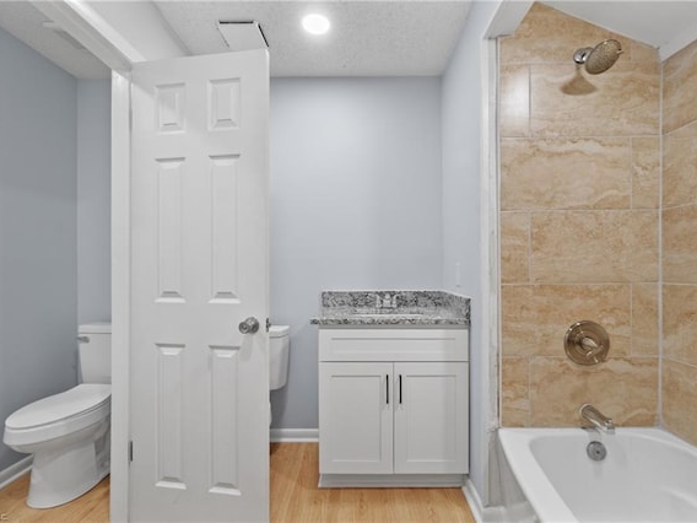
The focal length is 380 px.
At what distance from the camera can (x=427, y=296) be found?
98.0 inches

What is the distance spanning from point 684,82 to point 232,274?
1966mm

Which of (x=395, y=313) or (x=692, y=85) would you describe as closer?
(x=692, y=85)

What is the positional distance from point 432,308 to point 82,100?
2666 mm

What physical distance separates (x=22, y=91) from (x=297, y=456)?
103 inches

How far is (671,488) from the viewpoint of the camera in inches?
55.4

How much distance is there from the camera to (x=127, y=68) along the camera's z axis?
1683 mm

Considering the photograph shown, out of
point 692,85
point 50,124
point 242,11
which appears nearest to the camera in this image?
point 692,85

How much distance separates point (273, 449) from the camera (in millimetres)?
2385

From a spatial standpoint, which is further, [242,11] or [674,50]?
[242,11]

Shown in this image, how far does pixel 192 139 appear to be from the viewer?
1633 mm

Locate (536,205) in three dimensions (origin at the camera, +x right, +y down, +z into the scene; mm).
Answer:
(801, -237, 1588)

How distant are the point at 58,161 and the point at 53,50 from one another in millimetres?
624

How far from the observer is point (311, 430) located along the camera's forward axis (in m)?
2.50

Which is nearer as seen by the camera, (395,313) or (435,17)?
(435,17)

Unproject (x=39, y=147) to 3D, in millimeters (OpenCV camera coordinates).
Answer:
(-1812, -667, 2268)

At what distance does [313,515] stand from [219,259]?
1.23 m

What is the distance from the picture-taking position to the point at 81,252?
250cm

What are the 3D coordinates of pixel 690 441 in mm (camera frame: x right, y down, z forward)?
(1324, 696, 1433)

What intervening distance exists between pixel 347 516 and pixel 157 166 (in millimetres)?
1778

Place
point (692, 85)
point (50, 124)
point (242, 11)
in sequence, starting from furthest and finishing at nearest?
point (50, 124) → point (242, 11) → point (692, 85)

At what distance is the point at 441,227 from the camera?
251 cm

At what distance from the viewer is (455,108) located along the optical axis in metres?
2.11
